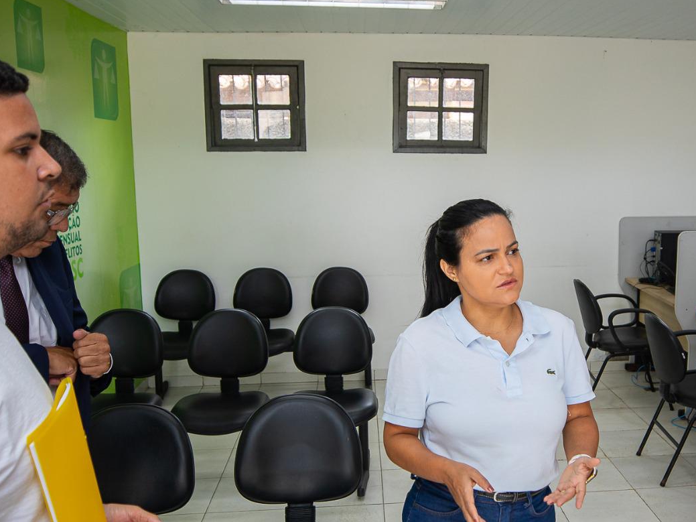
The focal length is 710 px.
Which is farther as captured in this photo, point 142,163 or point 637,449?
point 142,163

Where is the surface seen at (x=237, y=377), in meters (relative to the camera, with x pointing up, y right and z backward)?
(-0.65, -0.58, -4.12)

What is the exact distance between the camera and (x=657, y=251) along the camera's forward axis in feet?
18.6

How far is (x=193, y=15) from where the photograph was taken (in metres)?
5.55

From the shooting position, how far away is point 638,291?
569 centimetres

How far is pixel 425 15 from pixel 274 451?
386 centimetres

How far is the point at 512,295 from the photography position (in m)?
1.62

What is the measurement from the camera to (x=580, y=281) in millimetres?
5450

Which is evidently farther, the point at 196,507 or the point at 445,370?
the point at 196,507

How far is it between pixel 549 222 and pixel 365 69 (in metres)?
2.09

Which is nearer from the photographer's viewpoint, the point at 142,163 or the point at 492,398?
the point at 492,398

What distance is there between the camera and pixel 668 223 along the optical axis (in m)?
5.77

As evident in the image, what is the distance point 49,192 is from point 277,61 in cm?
537

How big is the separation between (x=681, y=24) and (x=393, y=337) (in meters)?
3.54

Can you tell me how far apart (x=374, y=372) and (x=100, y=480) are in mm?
4019

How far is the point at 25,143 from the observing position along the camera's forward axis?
994mm

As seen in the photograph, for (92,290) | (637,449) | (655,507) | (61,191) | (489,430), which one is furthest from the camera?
(92,290)

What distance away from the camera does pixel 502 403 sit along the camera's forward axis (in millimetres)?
1591

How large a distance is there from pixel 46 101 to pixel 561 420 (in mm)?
4041

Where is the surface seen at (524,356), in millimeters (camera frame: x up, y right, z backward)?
(-227, 426, -1630)

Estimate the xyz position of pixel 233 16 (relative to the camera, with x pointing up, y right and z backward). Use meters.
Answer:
(1.83, -0.80, -5.57)

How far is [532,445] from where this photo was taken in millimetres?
1597

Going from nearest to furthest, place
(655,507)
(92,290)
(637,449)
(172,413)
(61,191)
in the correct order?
1. (61,191)
2. (172,413)
3. (655,507)
4. (637,449)
5. (92,290)
